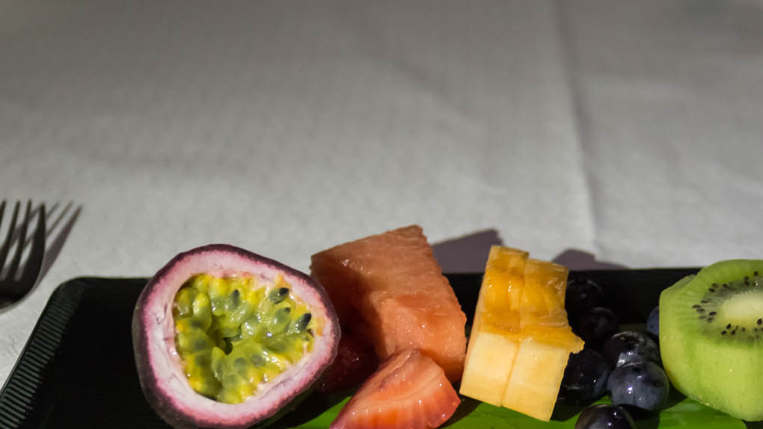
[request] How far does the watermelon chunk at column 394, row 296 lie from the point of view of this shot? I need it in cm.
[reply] approx. 38.9 cm
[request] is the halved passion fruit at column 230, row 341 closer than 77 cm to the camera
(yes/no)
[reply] yes
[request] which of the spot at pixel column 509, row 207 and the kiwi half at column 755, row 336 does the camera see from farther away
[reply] the spot at pixel column 509, row 207
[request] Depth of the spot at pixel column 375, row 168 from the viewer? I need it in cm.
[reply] approx. 53.4 cm
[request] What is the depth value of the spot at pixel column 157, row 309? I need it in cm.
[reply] approx. 37.5 cm
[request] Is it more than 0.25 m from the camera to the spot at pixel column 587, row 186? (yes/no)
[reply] yes
